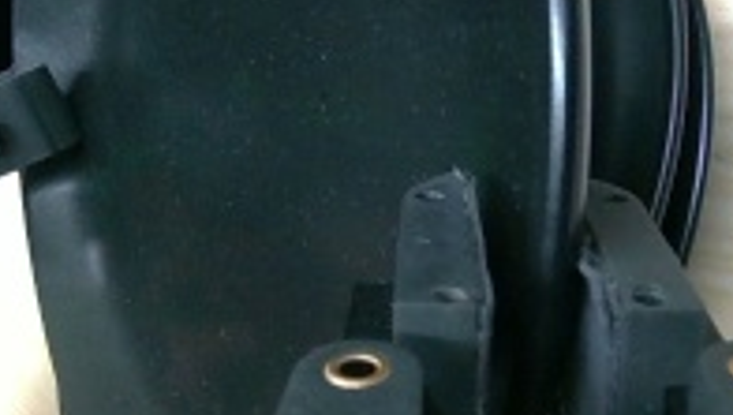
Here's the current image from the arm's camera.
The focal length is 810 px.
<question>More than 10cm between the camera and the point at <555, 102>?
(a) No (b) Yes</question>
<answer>(a)</answer>
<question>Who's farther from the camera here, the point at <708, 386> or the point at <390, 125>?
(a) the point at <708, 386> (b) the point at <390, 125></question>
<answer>(b)</answer>
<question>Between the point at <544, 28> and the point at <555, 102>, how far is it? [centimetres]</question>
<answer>0.8cm</answer>
